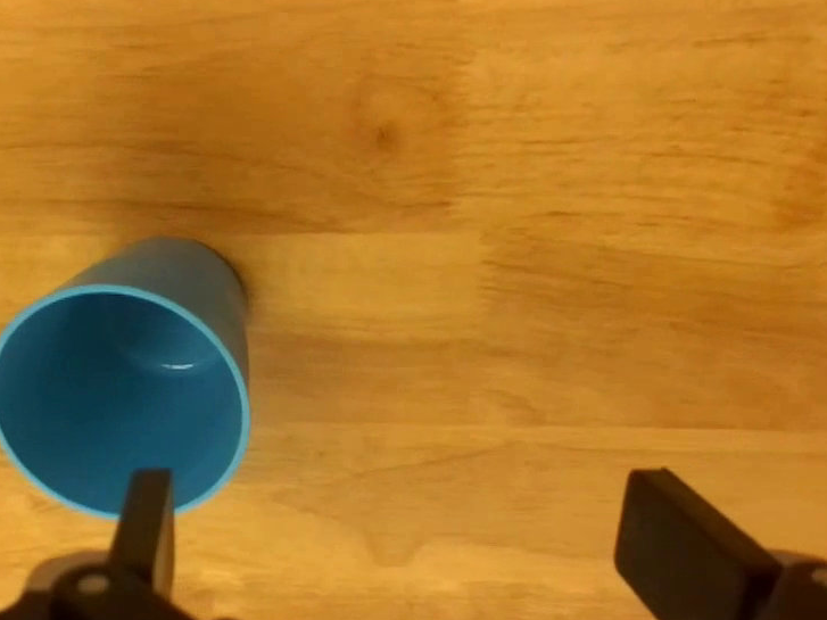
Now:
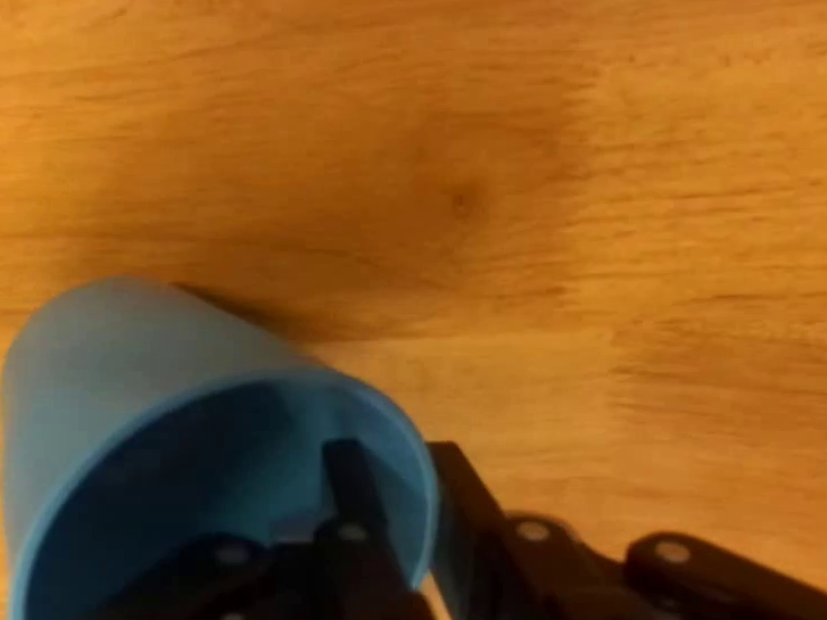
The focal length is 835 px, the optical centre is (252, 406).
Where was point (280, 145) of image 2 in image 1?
[261, 89]
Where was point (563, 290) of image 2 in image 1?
[449, 203]
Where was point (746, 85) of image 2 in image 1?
[569, 70]
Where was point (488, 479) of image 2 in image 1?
[394, 339]
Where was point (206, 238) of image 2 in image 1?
[205, 153]
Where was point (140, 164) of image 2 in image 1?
[162, 97]
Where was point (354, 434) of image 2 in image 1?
moved
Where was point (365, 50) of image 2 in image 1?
[323, 28]
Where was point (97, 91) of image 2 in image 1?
[135, 43]
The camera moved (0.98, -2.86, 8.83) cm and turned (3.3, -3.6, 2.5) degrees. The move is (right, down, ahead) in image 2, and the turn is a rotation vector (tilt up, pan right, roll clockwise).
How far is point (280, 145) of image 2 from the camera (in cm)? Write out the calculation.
Match in image 1: (261, 89)
Lens distortion: small
Corrected for the turn = (261, 89) rotated by (-3.3, 3.6, -2.5) degrees = (300, 141)
Parallax in x = 300 - 280 = 20 px
Pixels from centre = 300 - 252 = 48 px
Depth = (focal length * move right - pixels from centre * move ahead) / parallax = (835 * 0.98 - 48 * 8.83) / 20 = (818.3 - 423.84) / 20 = 394.46 / 20 = 19.7 cm
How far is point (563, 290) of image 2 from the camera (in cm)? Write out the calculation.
Match in image 1: (449, 203)
Lens distortion: small
Corrected for the turn = (449, 203) rotated by (-3.3, 3.6, -2.5) degrees = (494, 241)
Parallax in x = 494 - 563 = -69 px
Pixels from centre = 494 - 252 = 242 px
Depth = (focal length * move right - pixels from centre * move ahead) / parallax = (835 * 0.98 - 242 * 8.83) / (-69) = (818.3 - 2136.86) / (-69) = -1318.56 / (-69) = 19.1 cm
